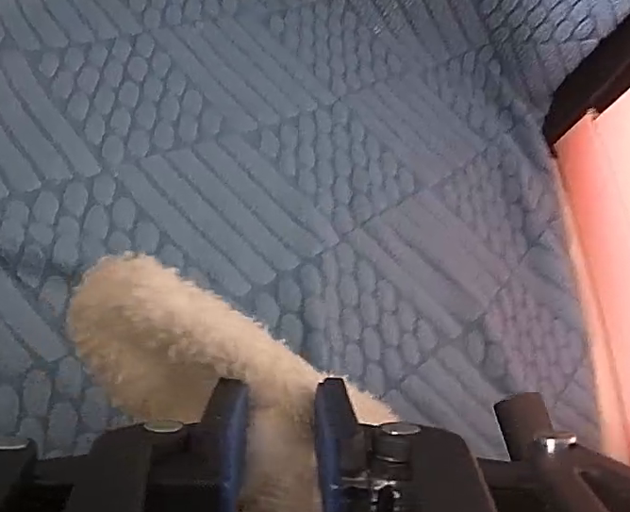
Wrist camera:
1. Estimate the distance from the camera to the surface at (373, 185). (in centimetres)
Somewhere near 28.9 centimeters.
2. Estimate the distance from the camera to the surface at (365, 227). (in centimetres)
Somewhere near 27.2 centimeters.
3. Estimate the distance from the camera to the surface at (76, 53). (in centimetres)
Somewhere near 24.4 centimeters.
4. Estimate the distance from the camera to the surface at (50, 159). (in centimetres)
Somewhere near 21.6 centimeters.
